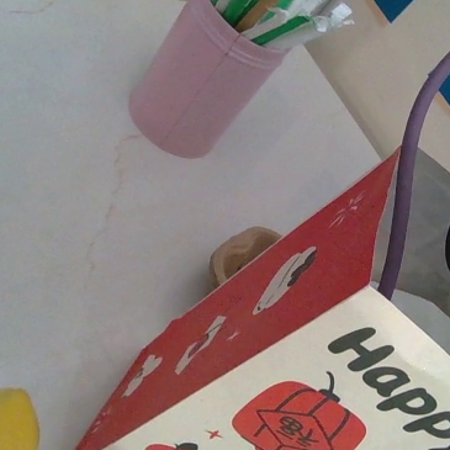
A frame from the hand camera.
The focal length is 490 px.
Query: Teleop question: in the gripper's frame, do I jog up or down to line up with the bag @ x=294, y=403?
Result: You'd move down.
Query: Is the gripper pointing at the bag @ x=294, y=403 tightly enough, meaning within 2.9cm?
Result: no
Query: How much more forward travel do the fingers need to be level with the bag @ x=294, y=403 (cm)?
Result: Looks like 6.7cm.
